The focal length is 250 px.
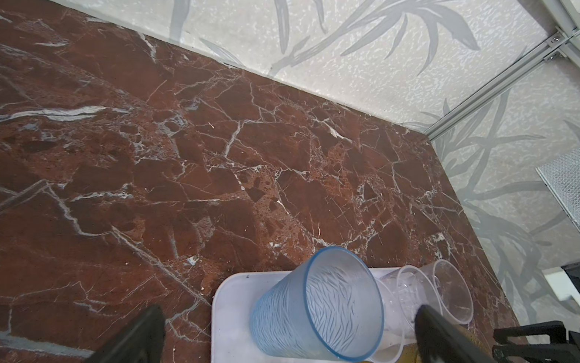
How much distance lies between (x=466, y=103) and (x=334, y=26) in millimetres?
524

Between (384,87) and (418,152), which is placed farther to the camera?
(418,152)

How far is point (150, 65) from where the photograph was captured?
0.400 m

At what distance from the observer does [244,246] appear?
34.0 cm

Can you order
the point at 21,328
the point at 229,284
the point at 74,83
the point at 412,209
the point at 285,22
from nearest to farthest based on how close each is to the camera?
the point at 21,328, the point at 229,284, the point at 74,83, the point at 285,22, the point at 412,209

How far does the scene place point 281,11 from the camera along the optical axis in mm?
470

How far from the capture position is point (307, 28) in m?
0.503

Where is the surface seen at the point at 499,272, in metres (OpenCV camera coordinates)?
(0.570, 0.230, 0.671)

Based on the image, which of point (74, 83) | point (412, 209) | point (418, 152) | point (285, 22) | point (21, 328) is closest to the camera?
point (21, 328)

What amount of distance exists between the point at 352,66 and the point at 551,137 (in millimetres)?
524

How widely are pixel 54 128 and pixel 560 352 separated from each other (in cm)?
61.8

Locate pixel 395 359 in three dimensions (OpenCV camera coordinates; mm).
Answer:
(114, 177, 267)

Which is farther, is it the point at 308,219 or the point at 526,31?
the point at 526,31

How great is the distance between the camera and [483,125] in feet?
2.430

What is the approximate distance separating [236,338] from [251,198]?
0.171 meters

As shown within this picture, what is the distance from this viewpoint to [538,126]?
0.634 m

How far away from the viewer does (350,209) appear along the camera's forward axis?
18.77 inches

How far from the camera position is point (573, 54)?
0.571 m

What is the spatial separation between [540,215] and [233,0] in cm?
83.8

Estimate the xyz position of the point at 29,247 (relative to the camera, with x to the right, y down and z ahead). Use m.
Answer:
(-0.244, 0.058, 0.236)

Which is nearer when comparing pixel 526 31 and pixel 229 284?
pixel 229 284

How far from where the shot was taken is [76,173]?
281 millimetres

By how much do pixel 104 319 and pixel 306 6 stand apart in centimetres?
53.3
